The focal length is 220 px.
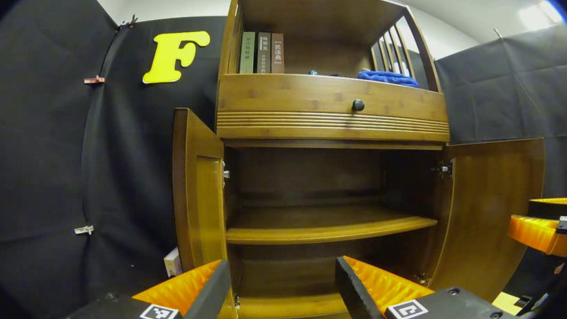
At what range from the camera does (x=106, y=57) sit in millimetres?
234

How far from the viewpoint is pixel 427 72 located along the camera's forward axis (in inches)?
6.94

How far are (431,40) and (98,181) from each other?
34.71 inches

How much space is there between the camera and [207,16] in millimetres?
282

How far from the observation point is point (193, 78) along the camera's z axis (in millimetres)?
281

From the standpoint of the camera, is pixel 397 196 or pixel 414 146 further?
pixel 397 196

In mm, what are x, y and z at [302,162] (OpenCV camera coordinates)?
(26, 5, 292)

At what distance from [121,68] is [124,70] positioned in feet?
0.036

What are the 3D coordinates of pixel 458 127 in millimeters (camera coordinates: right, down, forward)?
(414, -83, 390)

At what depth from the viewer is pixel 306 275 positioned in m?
0.260

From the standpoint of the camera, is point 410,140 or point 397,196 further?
point 397,196

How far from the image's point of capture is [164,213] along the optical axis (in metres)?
0.274

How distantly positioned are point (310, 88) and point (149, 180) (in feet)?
0.846

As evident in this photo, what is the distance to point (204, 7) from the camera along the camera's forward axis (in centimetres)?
31.3

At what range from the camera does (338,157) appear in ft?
0.977

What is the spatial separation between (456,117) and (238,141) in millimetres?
511

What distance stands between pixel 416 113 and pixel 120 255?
1.483 ft

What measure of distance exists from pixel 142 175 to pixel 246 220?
177mm

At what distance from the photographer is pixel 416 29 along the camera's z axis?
0.561 feet

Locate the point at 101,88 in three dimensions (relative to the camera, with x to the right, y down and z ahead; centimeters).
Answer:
(-28.5, -12.6, 23.7)

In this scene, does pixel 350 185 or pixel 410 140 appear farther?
pixel 350 185
